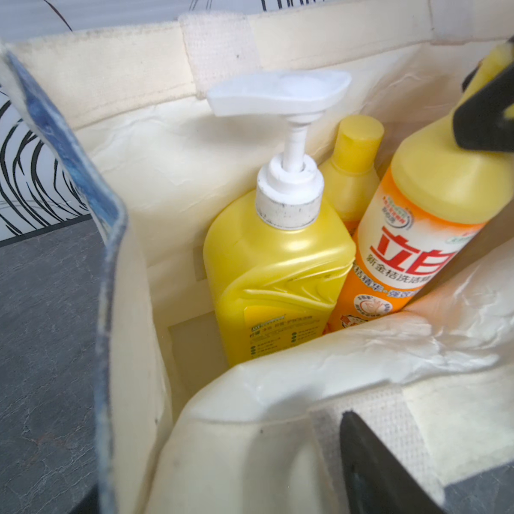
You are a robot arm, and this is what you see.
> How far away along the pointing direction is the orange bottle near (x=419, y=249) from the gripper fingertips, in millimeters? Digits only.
70
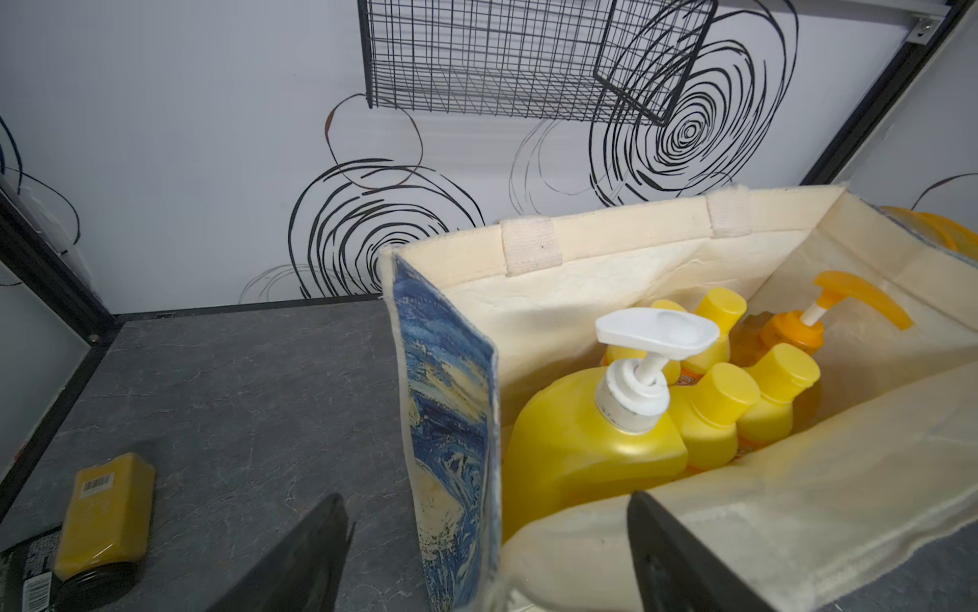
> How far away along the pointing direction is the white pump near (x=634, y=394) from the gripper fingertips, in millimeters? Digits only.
77
